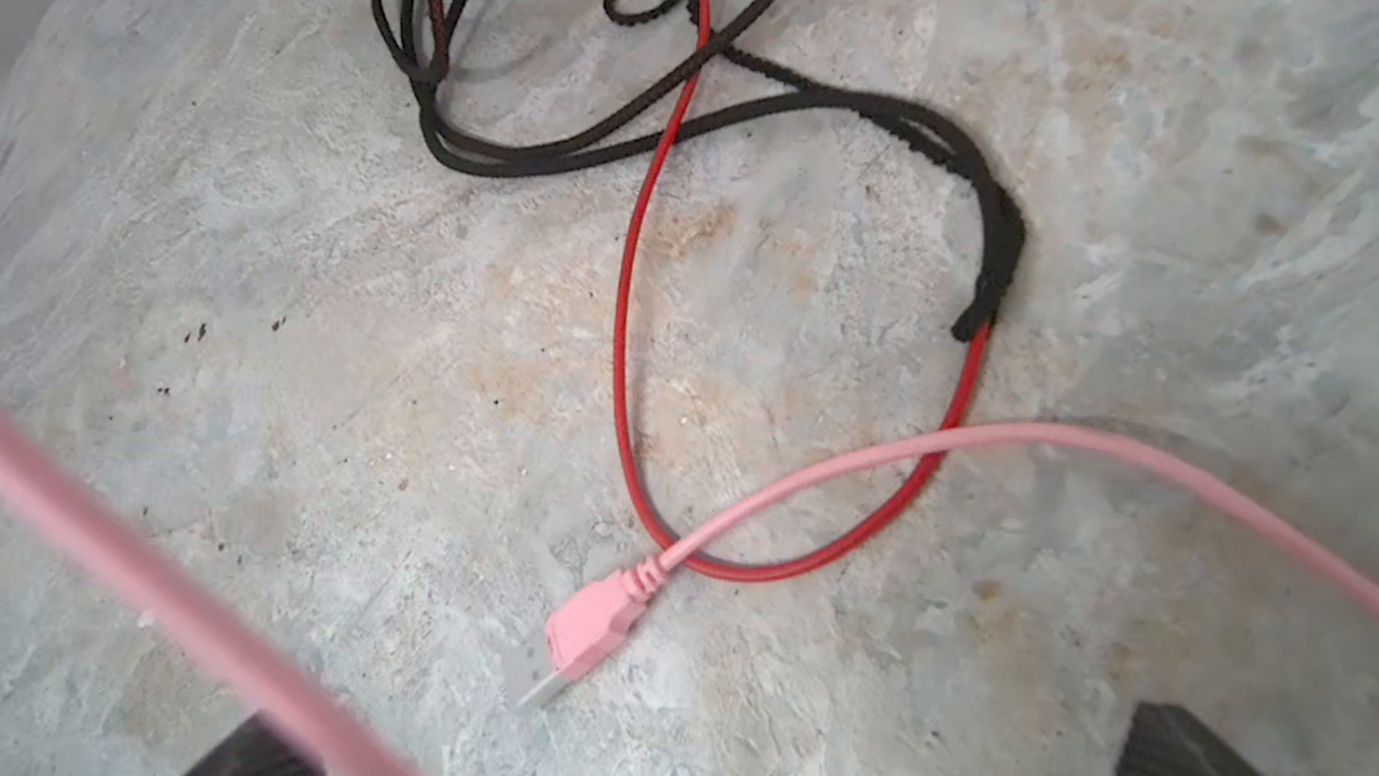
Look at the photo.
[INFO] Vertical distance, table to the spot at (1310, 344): 0.0 centimetres
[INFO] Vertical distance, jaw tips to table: 9.9 centimetres
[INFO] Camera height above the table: 19.4 centimetres
